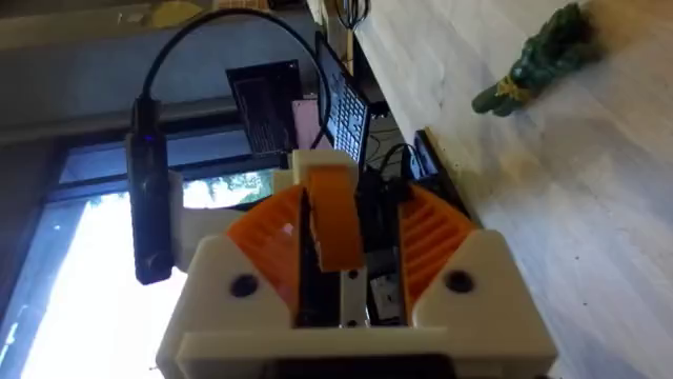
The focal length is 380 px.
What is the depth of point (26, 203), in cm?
355.6
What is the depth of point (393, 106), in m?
0.650
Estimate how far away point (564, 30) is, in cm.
22.6
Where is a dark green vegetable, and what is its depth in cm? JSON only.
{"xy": [536, 58], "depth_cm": 23.6}
